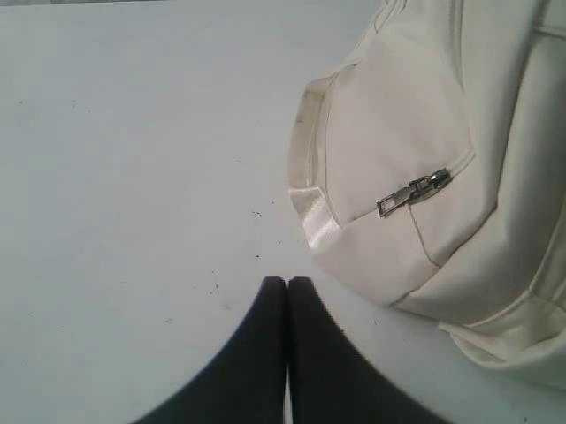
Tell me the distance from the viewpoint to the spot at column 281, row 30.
Roughly 0.565 meters.
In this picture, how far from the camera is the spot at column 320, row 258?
Approximately 0.285 meters.
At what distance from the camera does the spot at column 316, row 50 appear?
0.518 meters from the camera.
